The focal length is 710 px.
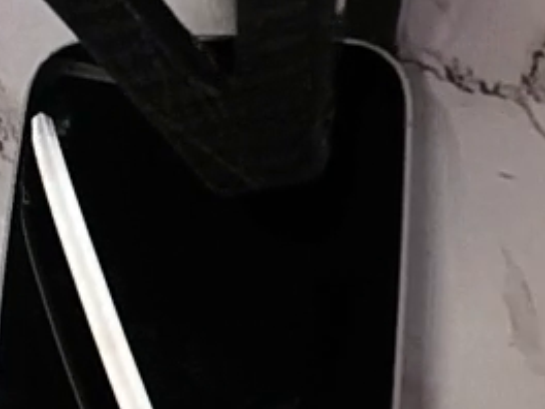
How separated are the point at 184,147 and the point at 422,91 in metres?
0.065

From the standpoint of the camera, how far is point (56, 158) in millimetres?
127

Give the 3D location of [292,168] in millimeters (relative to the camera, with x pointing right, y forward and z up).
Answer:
(2, 86, 4)

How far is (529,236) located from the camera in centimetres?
13.1

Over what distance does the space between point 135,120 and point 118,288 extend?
31mm

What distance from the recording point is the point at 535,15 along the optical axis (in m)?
0.139

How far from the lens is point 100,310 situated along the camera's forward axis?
124 millimetres

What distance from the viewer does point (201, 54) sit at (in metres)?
0.085

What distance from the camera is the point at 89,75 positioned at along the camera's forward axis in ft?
0.425

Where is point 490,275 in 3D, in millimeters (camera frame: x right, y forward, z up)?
(41, 130, -14)

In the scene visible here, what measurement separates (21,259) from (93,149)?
2.4 cm

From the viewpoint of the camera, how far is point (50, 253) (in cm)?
12.5

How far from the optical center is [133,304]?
0.124 m

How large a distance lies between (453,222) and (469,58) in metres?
0.034

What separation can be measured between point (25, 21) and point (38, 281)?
0.057 metres

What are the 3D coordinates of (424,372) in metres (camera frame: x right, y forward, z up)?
(0.028, 0.128, -0.031)

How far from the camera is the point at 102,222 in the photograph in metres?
0.126

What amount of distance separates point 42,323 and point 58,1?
64 mm
